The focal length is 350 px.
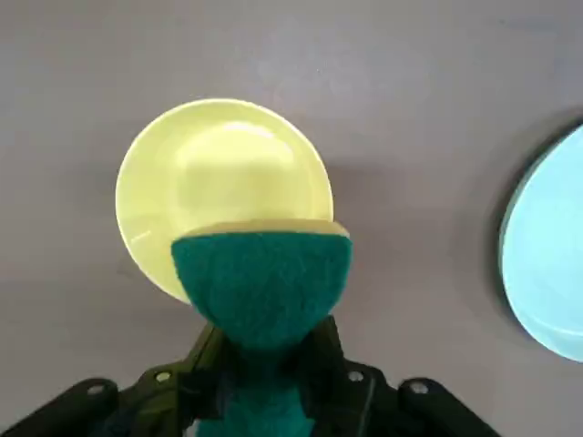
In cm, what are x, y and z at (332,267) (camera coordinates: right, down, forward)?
(1.3, 1.5, 11.8)

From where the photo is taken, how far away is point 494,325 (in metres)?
0.263

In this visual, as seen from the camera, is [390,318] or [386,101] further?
[390,318]

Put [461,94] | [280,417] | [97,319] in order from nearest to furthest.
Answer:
[280,417] → [461,94] → [97,319]

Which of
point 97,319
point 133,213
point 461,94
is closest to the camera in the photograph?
point 133,213

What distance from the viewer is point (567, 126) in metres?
0.229

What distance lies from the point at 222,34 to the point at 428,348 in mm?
261

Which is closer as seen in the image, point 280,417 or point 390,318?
point 280,417

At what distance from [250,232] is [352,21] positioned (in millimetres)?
165

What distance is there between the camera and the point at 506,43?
216 millimetres

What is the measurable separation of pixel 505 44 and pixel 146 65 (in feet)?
0.728

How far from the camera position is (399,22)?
0.212 metres

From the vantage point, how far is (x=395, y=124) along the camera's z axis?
8.93 inches

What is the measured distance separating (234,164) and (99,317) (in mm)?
152

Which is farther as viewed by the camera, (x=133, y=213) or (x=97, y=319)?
(x=97, y=319)

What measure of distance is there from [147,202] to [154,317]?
0.094 metres

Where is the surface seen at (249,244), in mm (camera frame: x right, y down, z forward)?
(-15, 7, 116)

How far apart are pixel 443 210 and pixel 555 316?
0.118 metres

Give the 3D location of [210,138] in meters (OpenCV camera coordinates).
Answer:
(-0.052, -0.052, 0.220)

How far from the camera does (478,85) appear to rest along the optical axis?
22.2 cm

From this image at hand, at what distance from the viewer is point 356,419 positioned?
8.2 cm

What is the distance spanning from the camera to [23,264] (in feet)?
0.804

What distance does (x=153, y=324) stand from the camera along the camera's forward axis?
10.18 inches
